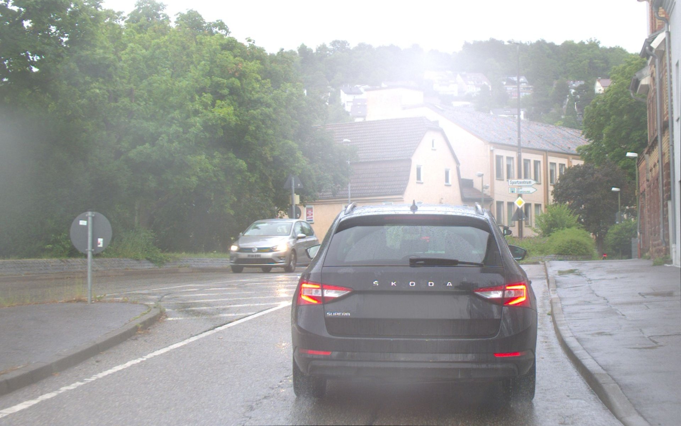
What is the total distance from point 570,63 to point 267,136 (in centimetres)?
2905

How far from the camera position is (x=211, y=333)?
13655 mm

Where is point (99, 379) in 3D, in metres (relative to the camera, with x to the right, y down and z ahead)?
(-1.98, 1.40, 10.05)

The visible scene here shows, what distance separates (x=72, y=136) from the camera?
2989 cm

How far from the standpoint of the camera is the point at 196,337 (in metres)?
13.2

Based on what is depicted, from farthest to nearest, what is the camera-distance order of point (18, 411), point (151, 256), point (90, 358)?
point (151, 256) → point (90, 358) → point (18, 411)

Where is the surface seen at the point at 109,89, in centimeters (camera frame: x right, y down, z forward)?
(-608, -313, 3234)

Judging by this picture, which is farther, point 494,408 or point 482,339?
point 494,408

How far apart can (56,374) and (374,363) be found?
3400mm

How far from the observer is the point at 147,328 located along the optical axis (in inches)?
536

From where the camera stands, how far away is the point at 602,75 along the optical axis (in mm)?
16666

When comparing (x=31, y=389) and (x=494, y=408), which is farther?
(x=31, y=389)

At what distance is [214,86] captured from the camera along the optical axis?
40160 mm

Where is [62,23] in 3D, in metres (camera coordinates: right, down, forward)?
(-6.39, -4.26, 28.21)

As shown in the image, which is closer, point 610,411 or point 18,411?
point 610,411

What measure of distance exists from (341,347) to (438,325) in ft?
2.09

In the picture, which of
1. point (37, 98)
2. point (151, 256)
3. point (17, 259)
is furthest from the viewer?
point (151, 256)

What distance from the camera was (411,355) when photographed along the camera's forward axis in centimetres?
772

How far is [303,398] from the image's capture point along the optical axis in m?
7.75

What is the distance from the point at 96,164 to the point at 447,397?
2355 centimetres

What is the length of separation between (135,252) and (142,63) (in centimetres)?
636

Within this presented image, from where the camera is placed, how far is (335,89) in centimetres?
6525

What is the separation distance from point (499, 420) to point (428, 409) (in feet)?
1.47
